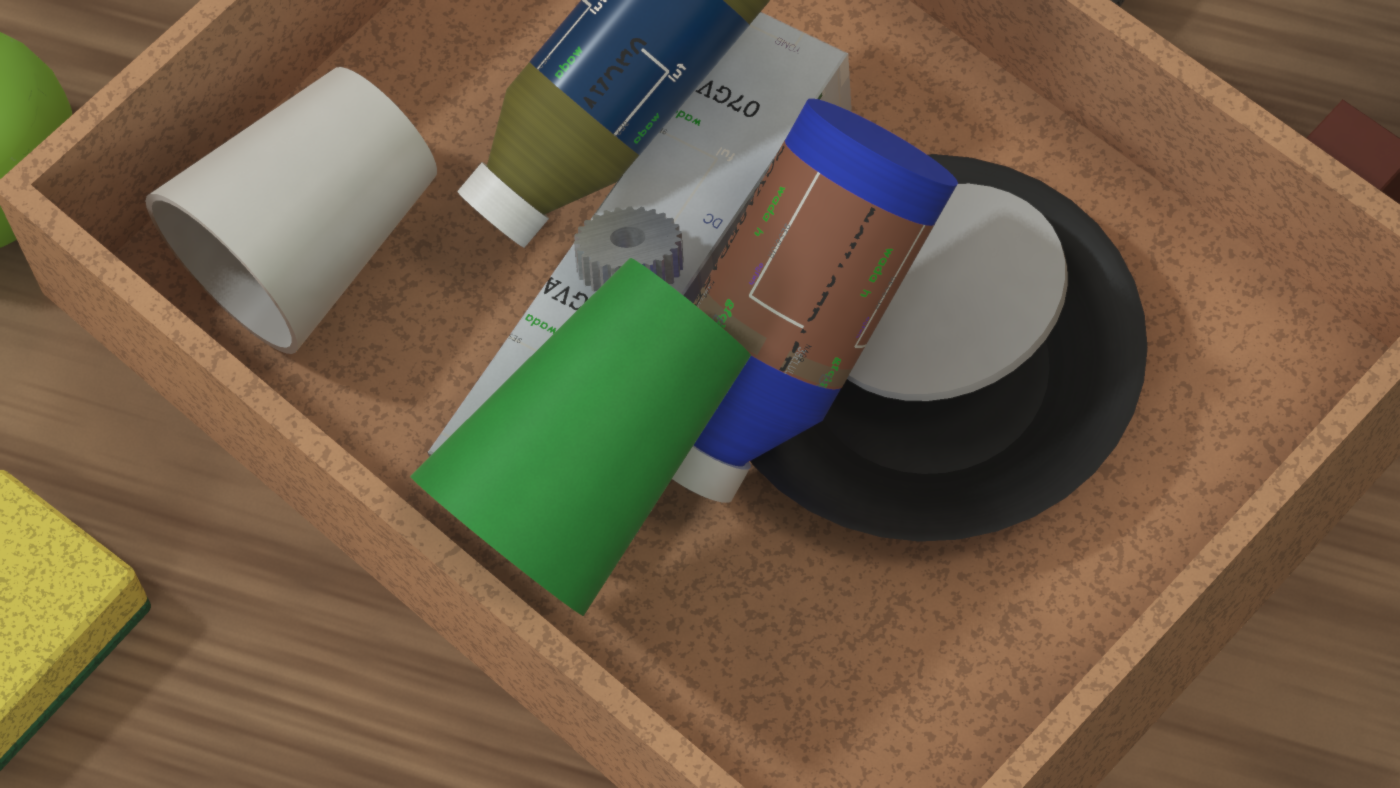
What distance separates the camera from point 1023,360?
120.0 centimetres

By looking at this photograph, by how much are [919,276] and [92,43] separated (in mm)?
328

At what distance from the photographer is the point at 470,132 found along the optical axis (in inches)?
51.03

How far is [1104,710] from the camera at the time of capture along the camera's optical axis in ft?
3.652

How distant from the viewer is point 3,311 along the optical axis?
50.35 inches

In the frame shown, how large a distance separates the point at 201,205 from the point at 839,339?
0.724ft

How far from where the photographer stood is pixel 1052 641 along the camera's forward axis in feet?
3.908

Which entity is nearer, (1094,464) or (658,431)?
(658,431)

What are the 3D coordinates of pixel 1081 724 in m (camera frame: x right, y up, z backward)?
(0.117, -0.101, -1.101)

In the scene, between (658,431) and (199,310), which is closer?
(658,431)

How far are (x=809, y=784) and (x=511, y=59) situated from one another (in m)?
0.302

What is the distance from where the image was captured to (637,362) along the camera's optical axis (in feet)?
3.665

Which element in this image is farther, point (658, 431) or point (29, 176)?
point (29, 176)

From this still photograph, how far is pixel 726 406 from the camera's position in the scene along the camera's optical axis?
3.840 feet

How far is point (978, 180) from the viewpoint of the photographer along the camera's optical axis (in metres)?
1.252

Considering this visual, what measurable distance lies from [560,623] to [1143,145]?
10.41 inches

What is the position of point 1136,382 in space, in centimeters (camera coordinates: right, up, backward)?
(14.7, 0.4, -120.9)
